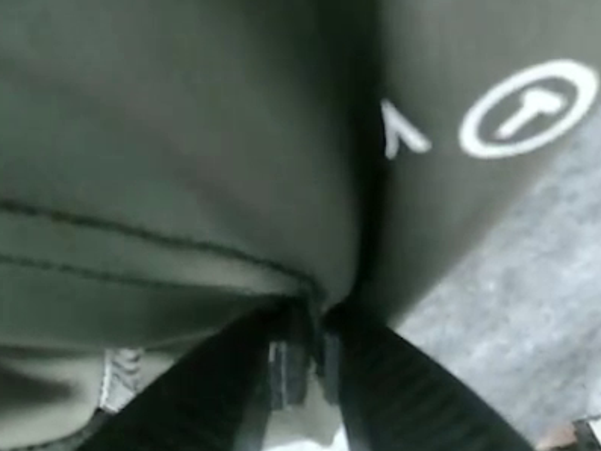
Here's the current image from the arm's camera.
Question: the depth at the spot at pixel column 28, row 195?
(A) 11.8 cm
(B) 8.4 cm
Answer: (B)

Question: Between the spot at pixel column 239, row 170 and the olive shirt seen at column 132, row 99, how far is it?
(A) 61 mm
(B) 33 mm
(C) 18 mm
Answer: (C)

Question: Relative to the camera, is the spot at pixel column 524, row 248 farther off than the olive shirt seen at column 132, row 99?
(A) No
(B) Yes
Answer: (B)

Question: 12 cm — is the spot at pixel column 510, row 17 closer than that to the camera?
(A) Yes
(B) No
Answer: (A)

